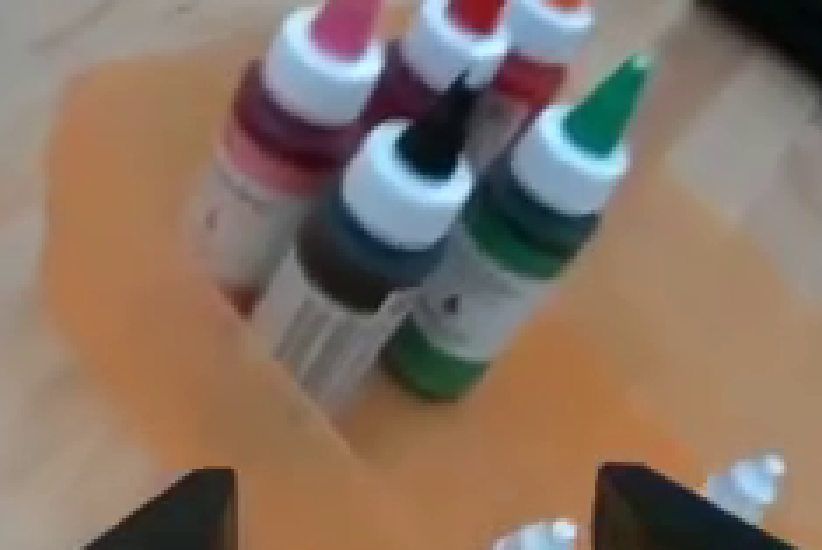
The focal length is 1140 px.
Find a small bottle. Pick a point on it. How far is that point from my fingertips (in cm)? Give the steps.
Where the fingertips would meet: pixel (428, 524), depth ≈ 11.0 cm
Small bottle: pixel (372, 232), depth ≈ 27.7 cm
Forward = object depth - fingertip depth = 27.7 - 11.0 = 16.7 cm
Right of the fingertips ≈ 0.2 cm
Down from the fingertips ≈ -4.2 cm
Total distance = √(forward² + right² + down²) = √(16.7² + 0.2² + (-4.2)²) = 17.2 cm
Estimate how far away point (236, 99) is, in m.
0.304
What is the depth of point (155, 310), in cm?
29.0
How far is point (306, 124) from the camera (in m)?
0.293
